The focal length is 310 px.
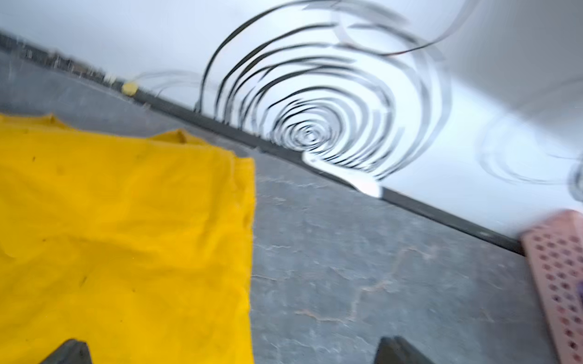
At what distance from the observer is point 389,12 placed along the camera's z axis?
0.32 m

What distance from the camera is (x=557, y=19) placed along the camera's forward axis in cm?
33.4

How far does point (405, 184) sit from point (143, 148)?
15.47 inches

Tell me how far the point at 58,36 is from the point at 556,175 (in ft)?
2.21

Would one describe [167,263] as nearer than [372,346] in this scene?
Yes

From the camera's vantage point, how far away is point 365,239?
46.3cm

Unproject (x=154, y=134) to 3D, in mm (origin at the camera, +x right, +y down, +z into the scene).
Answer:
(-176, -57, 371)

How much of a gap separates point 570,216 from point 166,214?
602 millimetres

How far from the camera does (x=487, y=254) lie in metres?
0.58

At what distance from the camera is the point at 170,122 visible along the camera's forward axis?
0.39 m

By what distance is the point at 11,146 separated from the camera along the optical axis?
25.2 cm

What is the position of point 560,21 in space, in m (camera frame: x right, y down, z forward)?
(0.242, -0.140, 0.336)

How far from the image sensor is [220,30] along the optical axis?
0.32 metres

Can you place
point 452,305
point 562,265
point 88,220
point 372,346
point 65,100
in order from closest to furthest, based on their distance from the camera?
point 88,220, point 65,100, point 372,346, point 452,305, point 562,265

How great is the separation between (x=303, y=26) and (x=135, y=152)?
216 millimetres

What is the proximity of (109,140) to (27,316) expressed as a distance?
0.550 ft

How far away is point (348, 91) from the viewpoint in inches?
15.42

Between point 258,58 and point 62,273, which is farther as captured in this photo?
point 258,58

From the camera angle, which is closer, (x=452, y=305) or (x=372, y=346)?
(x=372, y=346)

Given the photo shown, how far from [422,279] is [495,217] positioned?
20.2 cm

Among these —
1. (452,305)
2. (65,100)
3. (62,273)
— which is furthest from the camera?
(452,305)

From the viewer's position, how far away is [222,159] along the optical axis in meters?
0.35

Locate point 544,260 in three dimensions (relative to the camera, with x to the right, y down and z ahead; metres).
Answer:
(0.386, 0.113, 0.574)
